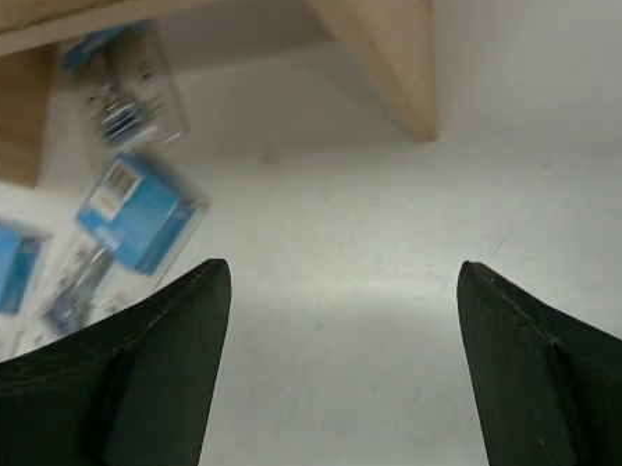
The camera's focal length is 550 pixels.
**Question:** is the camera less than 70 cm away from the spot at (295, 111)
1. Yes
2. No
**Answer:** 1

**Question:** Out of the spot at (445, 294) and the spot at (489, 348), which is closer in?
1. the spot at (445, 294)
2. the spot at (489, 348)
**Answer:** 2

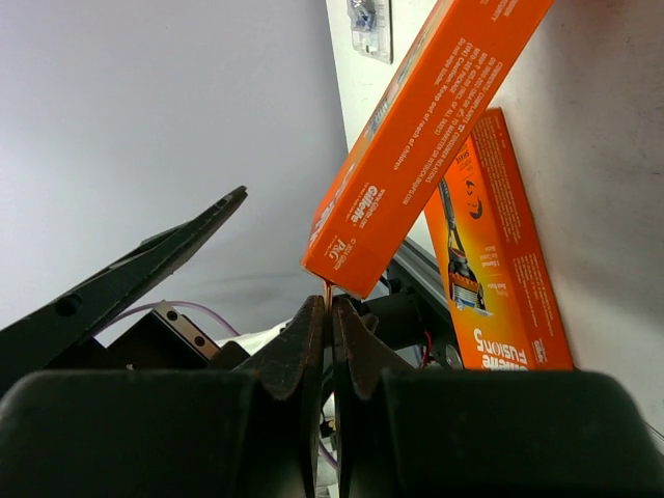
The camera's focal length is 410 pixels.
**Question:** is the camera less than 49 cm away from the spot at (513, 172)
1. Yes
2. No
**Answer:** 1

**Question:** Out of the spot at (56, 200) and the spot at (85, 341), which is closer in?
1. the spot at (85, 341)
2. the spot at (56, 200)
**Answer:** 1

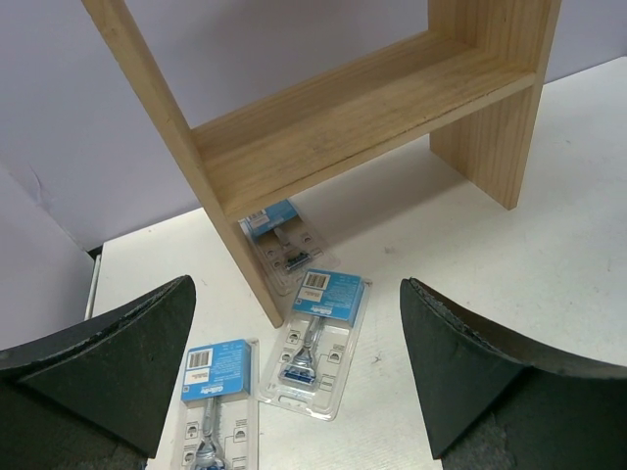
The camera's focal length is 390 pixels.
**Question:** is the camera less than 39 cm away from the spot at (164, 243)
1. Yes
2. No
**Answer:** 2

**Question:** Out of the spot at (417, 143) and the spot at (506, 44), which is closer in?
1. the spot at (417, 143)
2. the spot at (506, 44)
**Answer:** 2

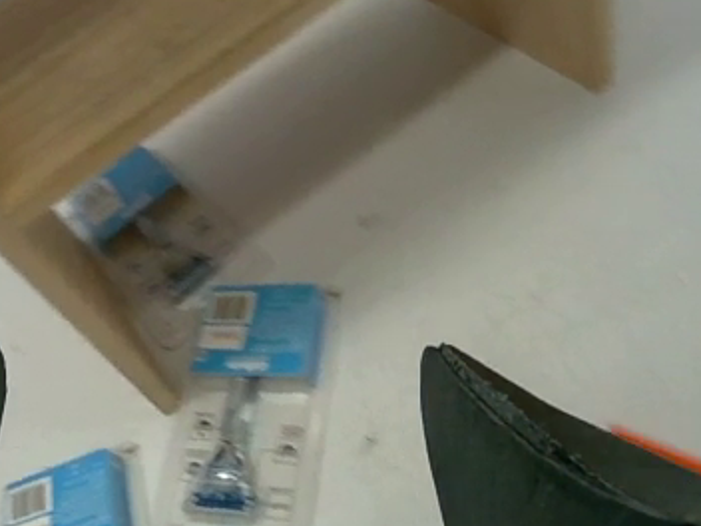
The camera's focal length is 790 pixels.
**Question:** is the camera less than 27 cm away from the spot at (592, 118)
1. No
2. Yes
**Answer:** 1

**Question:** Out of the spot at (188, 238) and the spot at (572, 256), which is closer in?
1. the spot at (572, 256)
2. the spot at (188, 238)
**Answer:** 1

